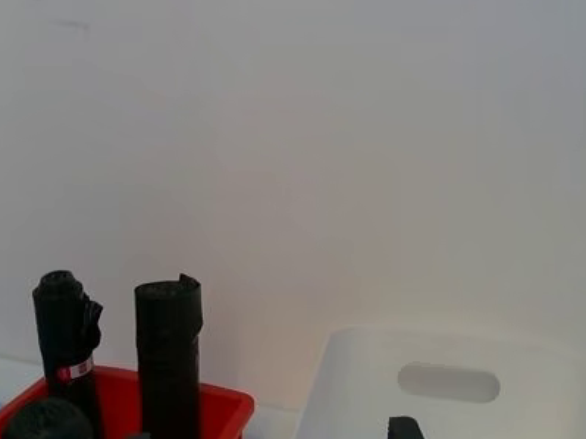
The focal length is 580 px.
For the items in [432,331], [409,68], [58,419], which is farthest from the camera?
[432,331]

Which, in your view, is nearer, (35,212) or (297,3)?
(297,3)

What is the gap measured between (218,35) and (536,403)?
0.391 metres

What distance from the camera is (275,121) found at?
0.492 metres

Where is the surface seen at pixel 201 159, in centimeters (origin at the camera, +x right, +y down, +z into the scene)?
(-8.1, -5.3, 51.6)

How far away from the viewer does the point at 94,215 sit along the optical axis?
0.556 metres

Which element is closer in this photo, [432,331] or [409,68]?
[409,68]

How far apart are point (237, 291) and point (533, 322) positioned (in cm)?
25.6

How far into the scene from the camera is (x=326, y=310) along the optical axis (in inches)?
20.49

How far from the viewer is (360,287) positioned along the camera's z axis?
508 millimetres

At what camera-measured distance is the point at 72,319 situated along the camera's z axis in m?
0.423

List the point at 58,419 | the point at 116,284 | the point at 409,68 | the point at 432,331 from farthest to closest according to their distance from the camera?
the point at 116,284 → the point at 432,331 → the point at 409,68 → the point at 58,419

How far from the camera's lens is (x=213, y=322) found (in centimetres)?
55.1

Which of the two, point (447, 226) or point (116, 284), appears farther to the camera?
point (116, 284)

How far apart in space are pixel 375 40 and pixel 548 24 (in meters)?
0.122

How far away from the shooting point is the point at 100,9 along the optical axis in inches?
20.01

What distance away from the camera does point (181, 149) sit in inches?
20.40

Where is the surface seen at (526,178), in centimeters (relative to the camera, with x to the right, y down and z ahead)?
(17.8, -3.1, 45.6)

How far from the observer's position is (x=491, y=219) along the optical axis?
46.9cm

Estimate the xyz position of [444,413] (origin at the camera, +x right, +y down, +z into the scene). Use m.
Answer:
(0.124, 0.160, 0.475)

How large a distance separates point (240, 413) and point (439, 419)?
0.170m

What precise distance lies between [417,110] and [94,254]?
335 millimetres

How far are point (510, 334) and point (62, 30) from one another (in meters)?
0.474
